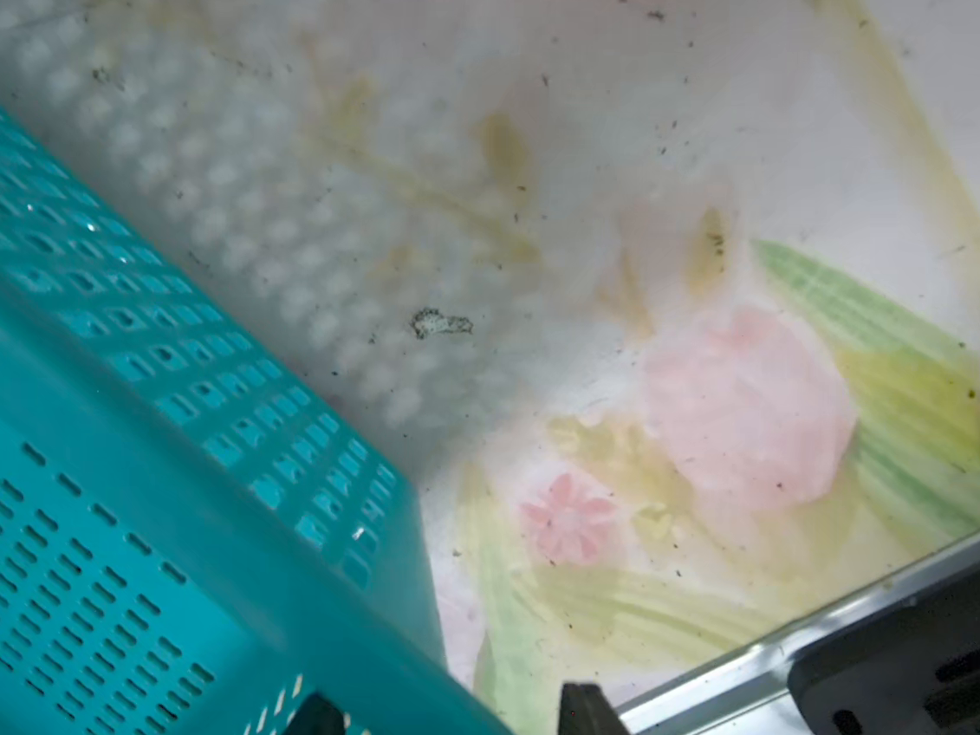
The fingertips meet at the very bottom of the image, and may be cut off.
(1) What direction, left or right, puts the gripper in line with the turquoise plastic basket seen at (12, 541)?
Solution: Left
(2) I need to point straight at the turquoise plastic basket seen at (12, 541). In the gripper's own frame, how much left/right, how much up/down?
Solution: Left 6.5 in, down 2.3 in
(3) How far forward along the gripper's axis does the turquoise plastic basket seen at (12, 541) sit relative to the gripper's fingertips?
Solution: About 4.2 in
